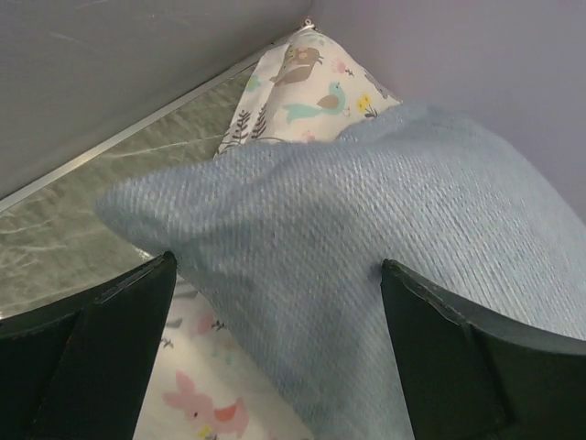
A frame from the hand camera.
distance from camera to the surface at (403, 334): 4.7 in
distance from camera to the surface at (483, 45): 15.9 in
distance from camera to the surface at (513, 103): 16.5 in
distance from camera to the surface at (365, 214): 6.1 in
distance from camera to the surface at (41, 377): 2.8 in
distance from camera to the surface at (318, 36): 16.3 in
